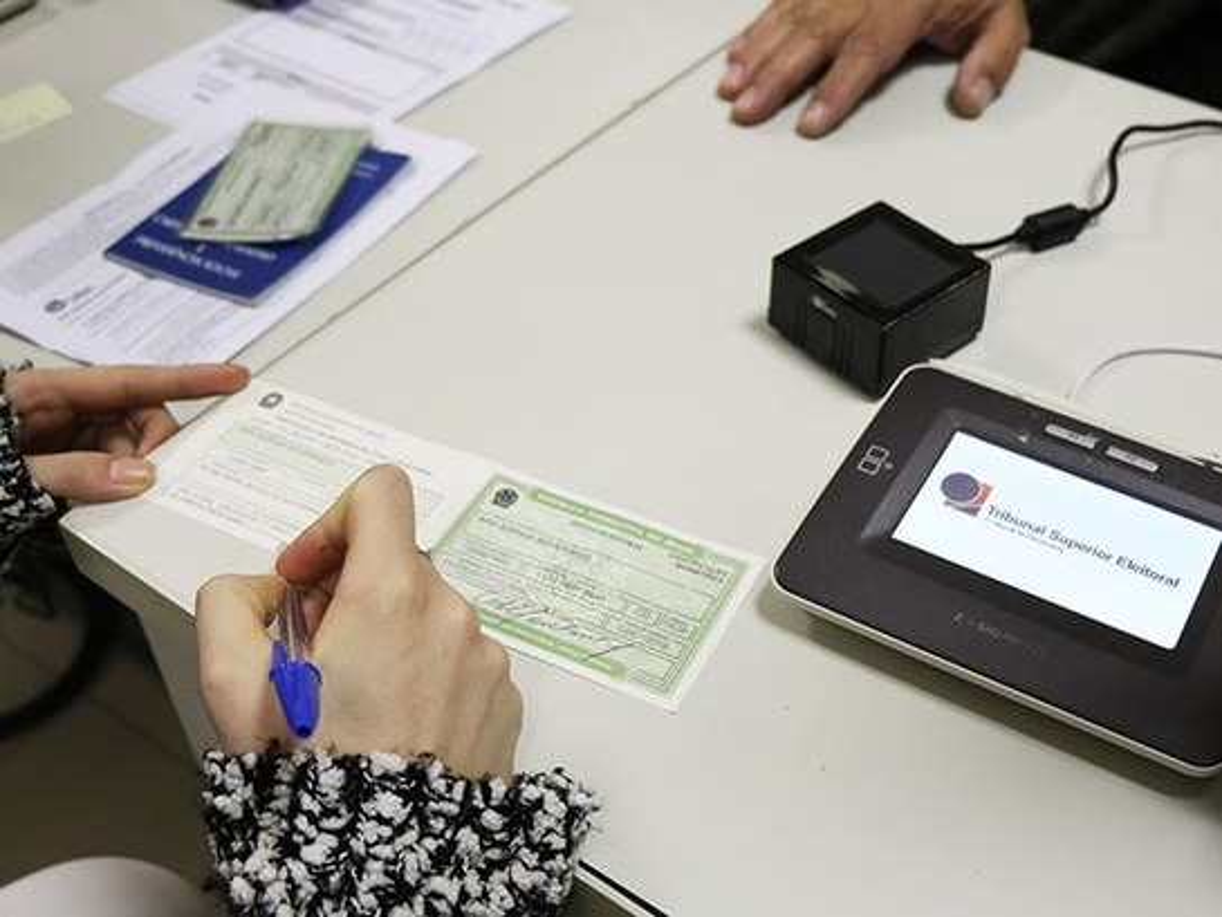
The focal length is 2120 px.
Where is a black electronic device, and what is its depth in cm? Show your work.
Location: (877, 297)
Opposite edges: (770, 299), (987, 290)
Size in the image = √((987 − 770)² + (299 − 290)²) = 217 px
Real size ≈ 7.7 cm
Distance = focal length × real size ÷ size in the image = 2120 × 7.7 ÷ 217 = 75.2 cm
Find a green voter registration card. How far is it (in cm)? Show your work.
Location: (276, 182)
Opposite edges: (182, 236), (368, 128)
Size in the image = √((368 − 182)² + (236 − 128)²) = 215 px
Real size ≈ 8.7 cm
Distance = focal length × real size ÷ size in the image = 2120 × 8.7 ÷ 215 = 85.8 cm
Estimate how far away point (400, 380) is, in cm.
76.6
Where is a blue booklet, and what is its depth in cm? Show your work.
Location: (243, 258)
Opposite edges: (106, 256), (406, 162)
Size in the image = √((406 − 106)² + (256 − 162)²) = 314 px
Real size ≈ 12.3 cm
Distance = focal length × real size ÷ size in the image = 2120 × 12.3 ÷ 314 = 83.0 cm
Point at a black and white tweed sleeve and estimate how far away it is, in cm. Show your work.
Location: (391, 835)
Opposite edges: (207, 821), (579, 844)
Size in the image = √((579 − 207)² + (844 − 821)²) = 373 px
Real size ≈ 10.7 cm
Distance = focal length × real size ÷ size in the image = 2120 × 10.7 ÷ 373 = 60.8 cm
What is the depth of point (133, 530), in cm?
71.8
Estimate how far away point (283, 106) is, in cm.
92.2
